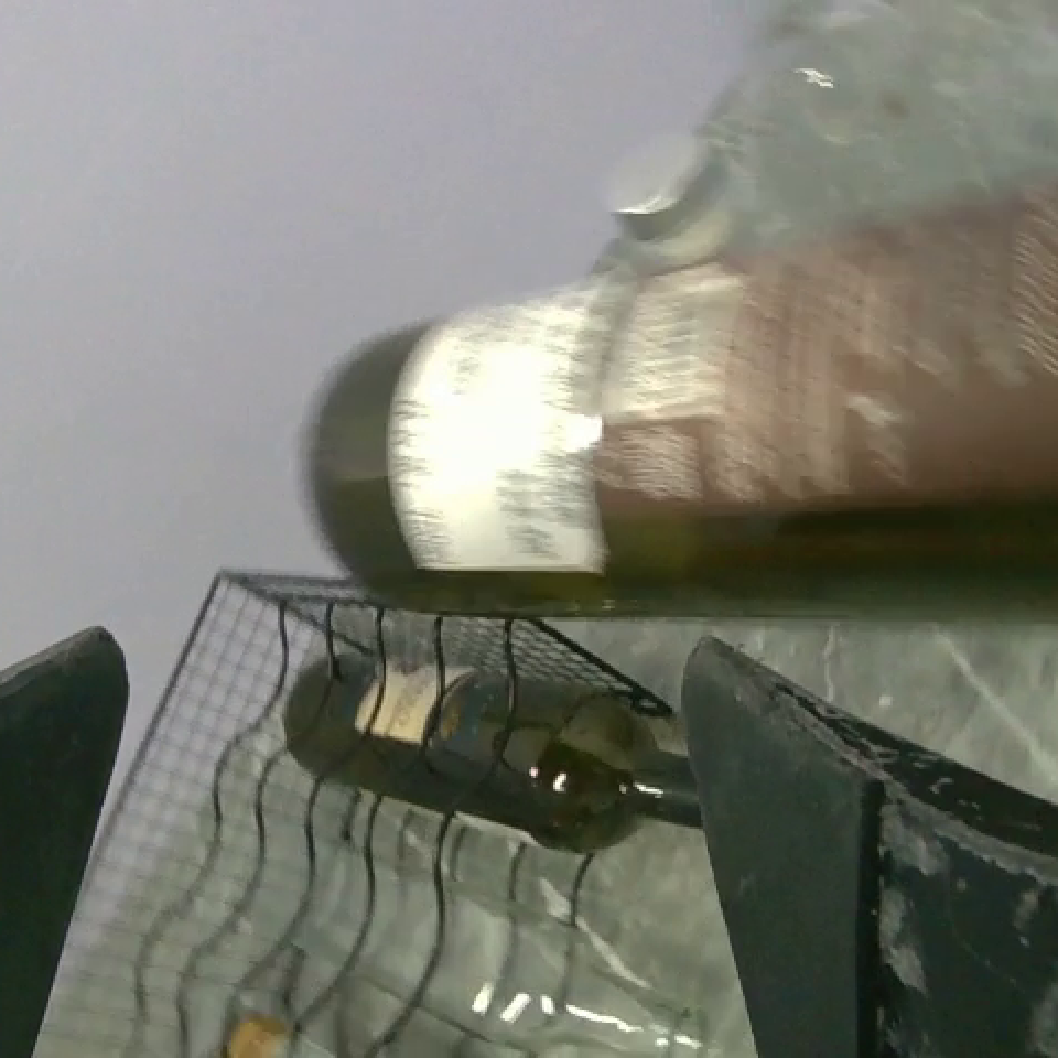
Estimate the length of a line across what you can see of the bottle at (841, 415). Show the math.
Actual size ≈ 6.5 cm
Edges: (841, 234), (841, 616)
Apparent size = 616 - 234 = 382 px
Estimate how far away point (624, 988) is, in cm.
41.5
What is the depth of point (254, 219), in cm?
56.2
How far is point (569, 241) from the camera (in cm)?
67.0
